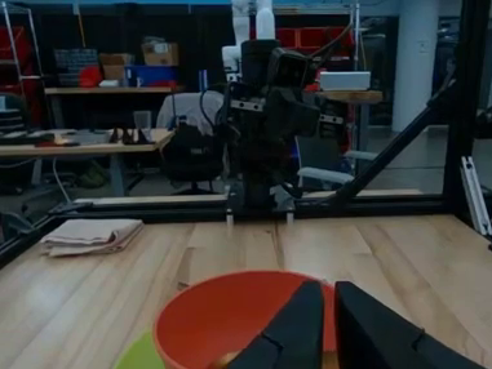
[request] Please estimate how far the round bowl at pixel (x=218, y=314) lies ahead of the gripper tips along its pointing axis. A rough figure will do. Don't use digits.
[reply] twenty-four centimetres
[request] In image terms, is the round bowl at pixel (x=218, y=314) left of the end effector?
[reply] yep
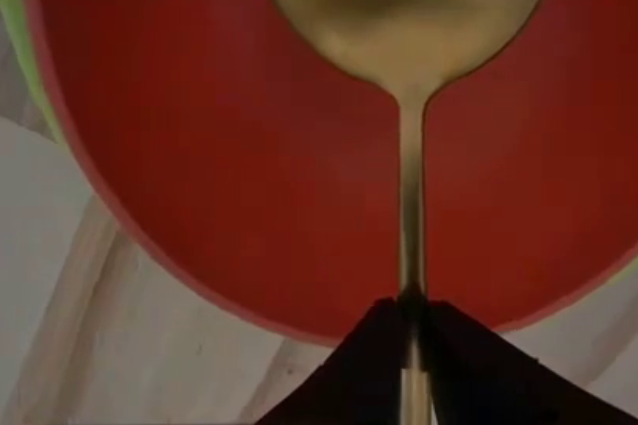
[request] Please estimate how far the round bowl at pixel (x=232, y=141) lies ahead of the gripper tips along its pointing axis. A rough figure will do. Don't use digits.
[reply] six centimetres
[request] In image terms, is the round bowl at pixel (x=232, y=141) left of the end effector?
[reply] yep
